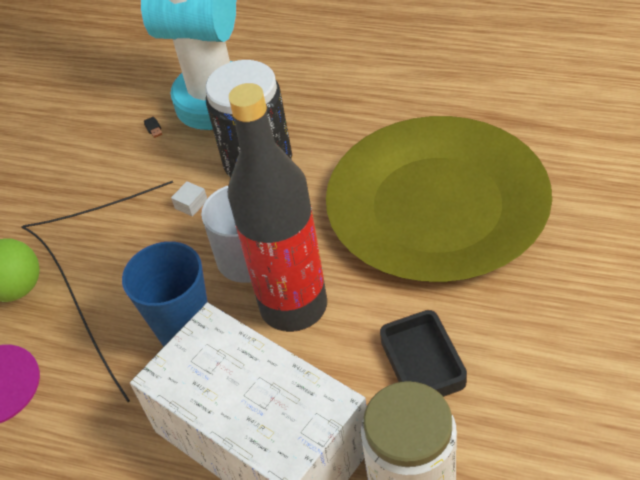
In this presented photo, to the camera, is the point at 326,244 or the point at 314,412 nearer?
the point at 314,412

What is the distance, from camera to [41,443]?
908mm

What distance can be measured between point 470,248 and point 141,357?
380 millimetres

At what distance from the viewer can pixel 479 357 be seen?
36.07 inches

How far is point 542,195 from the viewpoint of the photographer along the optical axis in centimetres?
102.0

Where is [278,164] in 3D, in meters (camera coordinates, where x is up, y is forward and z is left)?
(0.068, 0.805, 0.037)

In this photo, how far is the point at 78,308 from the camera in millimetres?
1011

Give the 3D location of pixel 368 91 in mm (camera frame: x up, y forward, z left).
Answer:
(198, 1197, -65)

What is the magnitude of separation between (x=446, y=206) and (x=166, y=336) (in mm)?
357

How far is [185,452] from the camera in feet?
2.88

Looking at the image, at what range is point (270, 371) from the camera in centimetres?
81.9

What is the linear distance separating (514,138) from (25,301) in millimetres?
606

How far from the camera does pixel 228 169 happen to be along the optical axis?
1102mm

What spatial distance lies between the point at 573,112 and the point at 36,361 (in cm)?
70.8

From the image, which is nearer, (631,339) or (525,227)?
(631,339)

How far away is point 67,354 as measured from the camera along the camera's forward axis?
3.201ft

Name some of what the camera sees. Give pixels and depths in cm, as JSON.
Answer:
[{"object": "plug", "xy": [153, 126], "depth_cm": 118.9}]

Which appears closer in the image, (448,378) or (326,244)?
(448,378)
